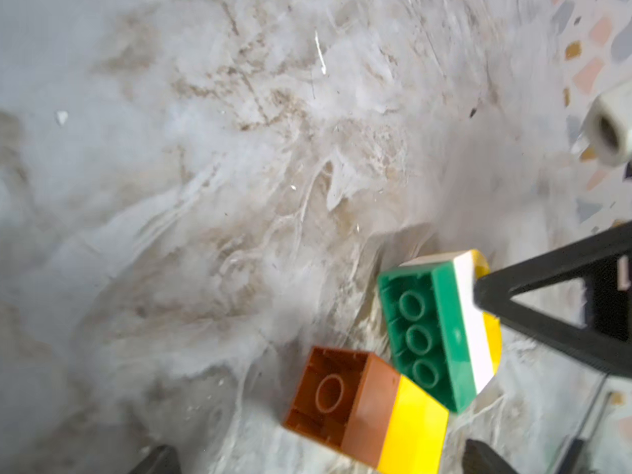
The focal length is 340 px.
<question>which is deeper the spot at pixel [80, 12] or the spot at pixel [445, 420]</question>
<answer>The spot at pixel [445, 420].</answer>
<question>closest to cam between the spot at pixel [396, 304] and the spot at pixel [278, 186]?</question>
<answer>The spot at pixel [278, 186].</answer>
<question>Give me the direct distance from the spot at pixel [567, 467] to the spot at pixel [278, 186]. Give it in millimetres.</question>
<answer>~409 millimeters.</answer>
<question>Is the spot at pixel [255, 392] further away from the camera than the spot at pixel [567, 467]?</question>
<answer>No.</answer>
